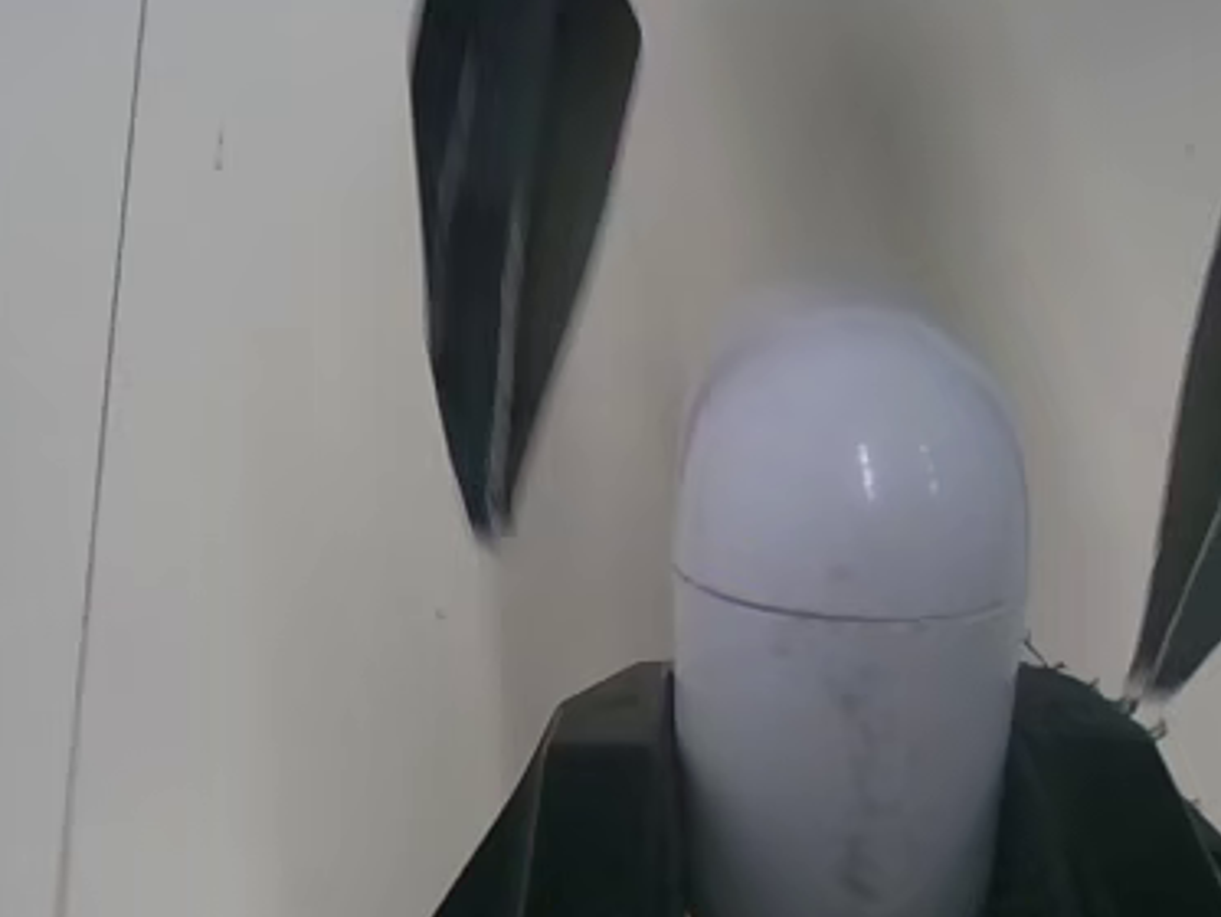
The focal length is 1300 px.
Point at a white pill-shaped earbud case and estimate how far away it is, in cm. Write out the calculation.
Pixel: (846, 673)
Edge pixels: (675, 654), (1019, 664)
Span in pixels = √((1019 − 675)² + (664 − 654)²) = 344 px
Real span ≈ 2.0 cm
Depth = focal length × real span / span in pixels = 1300 × 2.0 / 344 = 7.6 cm
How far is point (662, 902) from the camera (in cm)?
6.5
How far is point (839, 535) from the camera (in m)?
0.069
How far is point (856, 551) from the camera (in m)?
0.069
